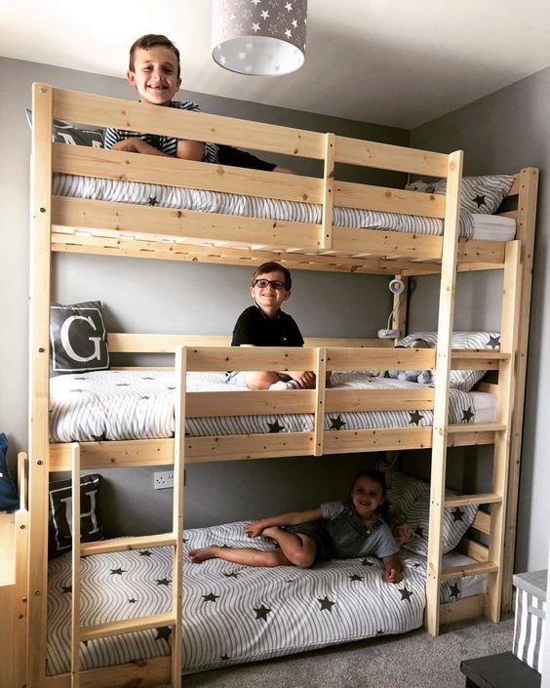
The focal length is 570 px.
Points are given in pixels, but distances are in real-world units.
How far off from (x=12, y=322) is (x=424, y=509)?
2.27 metres

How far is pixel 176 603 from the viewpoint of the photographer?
6.35 ft

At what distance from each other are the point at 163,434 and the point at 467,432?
1.36m

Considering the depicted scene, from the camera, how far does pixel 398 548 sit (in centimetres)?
259

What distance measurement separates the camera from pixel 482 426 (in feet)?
8.23

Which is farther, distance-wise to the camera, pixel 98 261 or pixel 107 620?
pixel 98 261

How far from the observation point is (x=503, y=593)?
259 centimetres

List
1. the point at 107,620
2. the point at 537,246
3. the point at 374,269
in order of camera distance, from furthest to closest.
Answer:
the point at 374,269, the point at 537,246, the point at 107,620

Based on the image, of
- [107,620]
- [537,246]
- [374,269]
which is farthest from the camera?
[374,269]

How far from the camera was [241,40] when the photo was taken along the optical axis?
197cm

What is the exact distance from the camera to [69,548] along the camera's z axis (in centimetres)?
265

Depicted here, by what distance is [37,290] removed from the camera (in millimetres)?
1773

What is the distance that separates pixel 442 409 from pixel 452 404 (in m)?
0.11

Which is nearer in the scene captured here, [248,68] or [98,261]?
[248,68]

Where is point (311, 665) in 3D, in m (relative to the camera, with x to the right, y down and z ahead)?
(0.14, 1.22, 2.15)

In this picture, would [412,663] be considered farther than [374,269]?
No

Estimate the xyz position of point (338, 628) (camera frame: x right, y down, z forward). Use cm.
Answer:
(25, 113, 224)

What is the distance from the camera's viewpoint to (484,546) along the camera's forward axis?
9.05 feet

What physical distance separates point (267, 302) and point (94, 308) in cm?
93

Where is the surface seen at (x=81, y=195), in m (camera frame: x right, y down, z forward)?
(-0.61, -0.47, 1.80)

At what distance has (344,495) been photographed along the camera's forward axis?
3.46m

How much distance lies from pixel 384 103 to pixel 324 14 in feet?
3.31

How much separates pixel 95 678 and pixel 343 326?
2.22 meters
